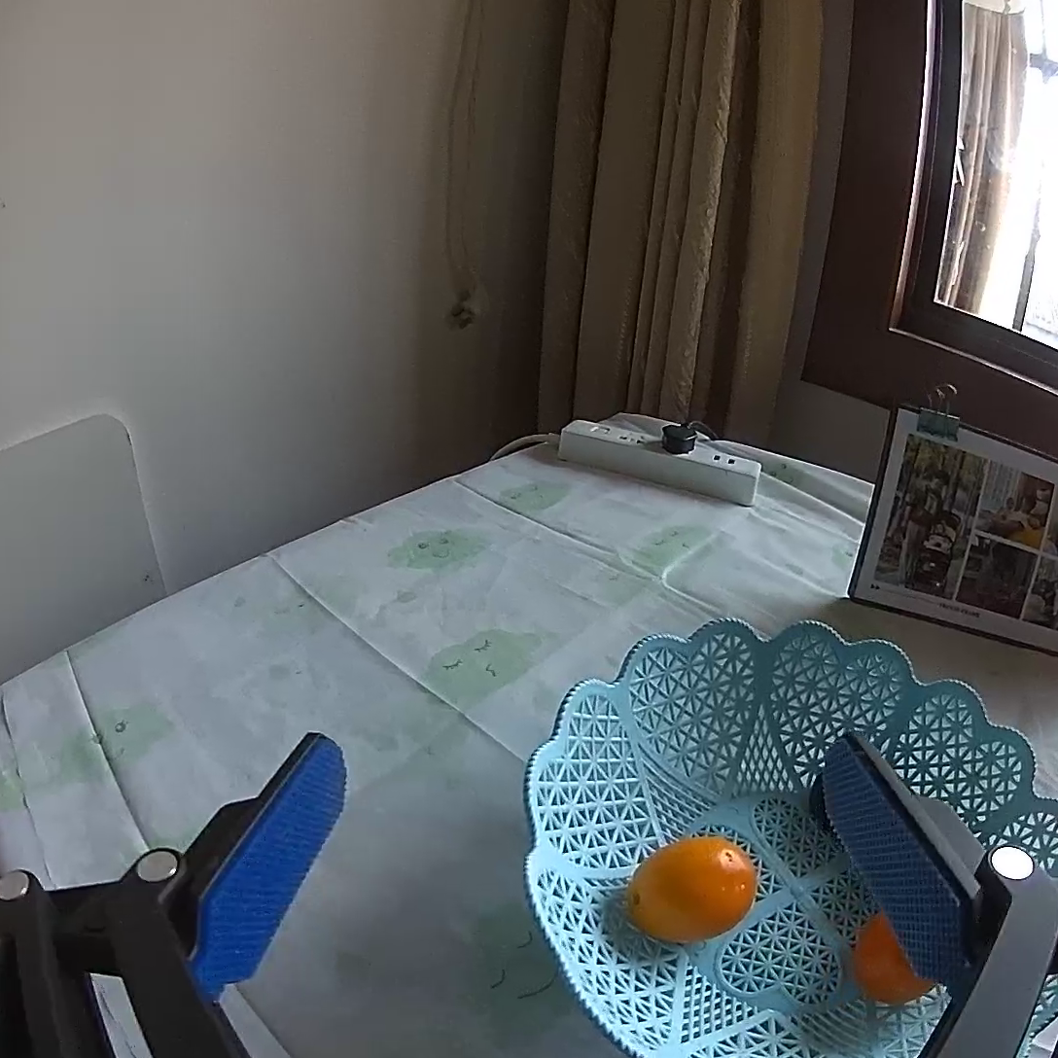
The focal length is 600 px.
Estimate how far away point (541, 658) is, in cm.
31.1
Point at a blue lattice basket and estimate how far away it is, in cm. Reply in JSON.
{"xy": [712, 731], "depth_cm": 25.3}
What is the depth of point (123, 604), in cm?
52.2
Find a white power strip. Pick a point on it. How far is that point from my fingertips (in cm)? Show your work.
Where the fingertips would meet: at (578, 727), depth ≈ 13.1 cm
White power strip: at (604, 445), depth ≈ 54.0 cm
Forward = object depth - fingertip depth = 54.0 - 13.1 = 40.9 cm
Right of the fingertips ≈ 2.3 cm
Down from the fingertips ≈ -15.0 cm
Straight-line distance = √(forward² + right² + down²) = √(40.9² + 2.3² + (-15.0)²) = 43.6 cm
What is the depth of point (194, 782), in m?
0.208
